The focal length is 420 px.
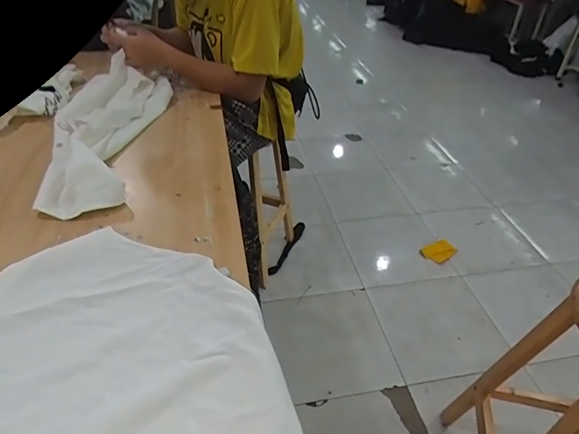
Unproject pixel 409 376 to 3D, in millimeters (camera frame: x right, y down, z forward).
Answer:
(370, 495, 1307)

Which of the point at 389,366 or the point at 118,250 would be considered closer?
the point at 118,250

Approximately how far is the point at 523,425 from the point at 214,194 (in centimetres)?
106.5

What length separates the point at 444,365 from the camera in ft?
4.302

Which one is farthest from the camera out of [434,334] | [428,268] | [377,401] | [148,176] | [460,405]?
[428,268]

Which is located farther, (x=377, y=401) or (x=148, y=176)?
(x=377, y=401)

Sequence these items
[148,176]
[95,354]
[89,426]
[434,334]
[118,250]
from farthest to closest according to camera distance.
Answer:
[434,334]
[148,176]
[118,250]
[95,354]
[89,426]

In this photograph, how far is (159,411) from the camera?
16.51 inches

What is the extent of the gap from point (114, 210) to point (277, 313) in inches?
34.28

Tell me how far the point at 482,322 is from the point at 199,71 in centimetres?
119.4

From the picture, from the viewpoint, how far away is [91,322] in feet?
1.640

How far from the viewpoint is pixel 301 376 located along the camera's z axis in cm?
128.9

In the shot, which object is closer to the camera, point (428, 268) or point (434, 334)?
point (434, 334)

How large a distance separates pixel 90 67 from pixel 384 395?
129.1 cm

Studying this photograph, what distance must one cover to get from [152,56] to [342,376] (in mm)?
1047

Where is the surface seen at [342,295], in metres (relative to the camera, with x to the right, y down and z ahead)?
(0.197, 0.290, 1.559)

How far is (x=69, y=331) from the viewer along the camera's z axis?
49.2 centimetres

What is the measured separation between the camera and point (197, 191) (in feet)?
2.328

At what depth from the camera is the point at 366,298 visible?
154.5cm

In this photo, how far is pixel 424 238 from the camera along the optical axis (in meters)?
1.806

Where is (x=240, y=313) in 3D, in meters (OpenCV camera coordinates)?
(-0.059, 0.117, 0.510)

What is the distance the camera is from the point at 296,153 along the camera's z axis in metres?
2.359

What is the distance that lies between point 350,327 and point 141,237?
98.2cm
